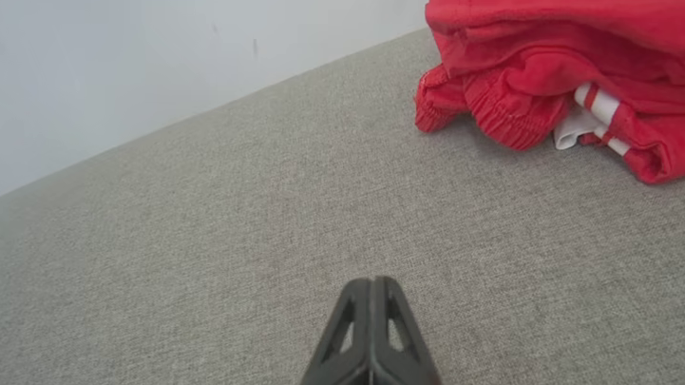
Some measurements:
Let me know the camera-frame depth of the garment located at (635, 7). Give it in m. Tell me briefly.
Estimated at 0.151 m.
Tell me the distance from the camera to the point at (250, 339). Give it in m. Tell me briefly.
Estimated at 0.185 m.
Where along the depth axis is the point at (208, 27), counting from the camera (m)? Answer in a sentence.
It's 0.561 m away.
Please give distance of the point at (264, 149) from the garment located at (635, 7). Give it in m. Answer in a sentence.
I'd say 0.212 m.
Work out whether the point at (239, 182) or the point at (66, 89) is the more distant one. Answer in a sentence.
It's the point at (66, 89).
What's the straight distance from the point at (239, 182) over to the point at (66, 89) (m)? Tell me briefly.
~0.434 m
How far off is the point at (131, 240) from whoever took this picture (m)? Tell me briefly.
0.268 m.
